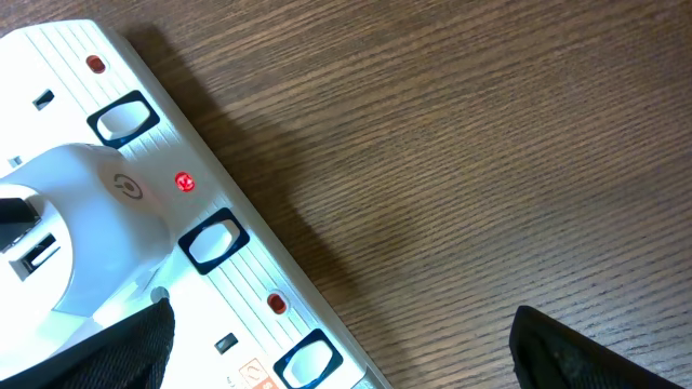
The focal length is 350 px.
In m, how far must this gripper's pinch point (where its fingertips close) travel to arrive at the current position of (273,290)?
0.037

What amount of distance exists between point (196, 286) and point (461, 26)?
136 millimetres

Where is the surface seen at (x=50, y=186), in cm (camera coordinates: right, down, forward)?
(-7.6, -0.2, 9.0)

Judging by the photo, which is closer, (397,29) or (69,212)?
(69,212)

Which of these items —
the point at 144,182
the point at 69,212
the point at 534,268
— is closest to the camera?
the point at 69,212

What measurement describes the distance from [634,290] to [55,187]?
0.627 feet

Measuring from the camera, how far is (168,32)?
14.3 cm

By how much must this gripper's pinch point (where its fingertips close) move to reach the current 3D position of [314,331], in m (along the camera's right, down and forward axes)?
(-0.010, 0.014, 0.029)

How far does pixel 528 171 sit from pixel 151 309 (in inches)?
5.15

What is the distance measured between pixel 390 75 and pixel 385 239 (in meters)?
0.064

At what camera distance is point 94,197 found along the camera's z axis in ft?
0.301

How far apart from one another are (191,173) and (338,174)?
0.054 m

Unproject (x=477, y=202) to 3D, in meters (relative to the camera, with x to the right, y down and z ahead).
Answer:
(0.052, 0.004, 0.134)

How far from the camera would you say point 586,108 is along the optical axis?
12.9 centimetres

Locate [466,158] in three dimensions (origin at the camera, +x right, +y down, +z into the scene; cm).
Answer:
(4.7, -1.3, 13.4)

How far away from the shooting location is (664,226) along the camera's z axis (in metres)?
0.128

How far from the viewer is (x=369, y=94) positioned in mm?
137

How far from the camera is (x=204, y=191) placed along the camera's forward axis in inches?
4.88

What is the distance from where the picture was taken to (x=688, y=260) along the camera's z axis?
12.7cm

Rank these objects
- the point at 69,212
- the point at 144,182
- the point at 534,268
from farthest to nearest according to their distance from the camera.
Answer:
1. the point at 534,268
2. the point at 144,182
3. the point at 69,212

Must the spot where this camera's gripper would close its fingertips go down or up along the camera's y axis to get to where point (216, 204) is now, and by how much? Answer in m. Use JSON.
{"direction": "up", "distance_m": 0.031}

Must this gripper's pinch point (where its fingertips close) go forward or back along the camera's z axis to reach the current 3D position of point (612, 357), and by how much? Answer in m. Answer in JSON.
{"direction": "back", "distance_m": 0.029}

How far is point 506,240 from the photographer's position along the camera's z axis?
133mm

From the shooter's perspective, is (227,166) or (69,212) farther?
(227,166)

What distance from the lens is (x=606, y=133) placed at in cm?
12.8

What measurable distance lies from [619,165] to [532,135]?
0.109 ft

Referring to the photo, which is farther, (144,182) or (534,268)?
(534,268)
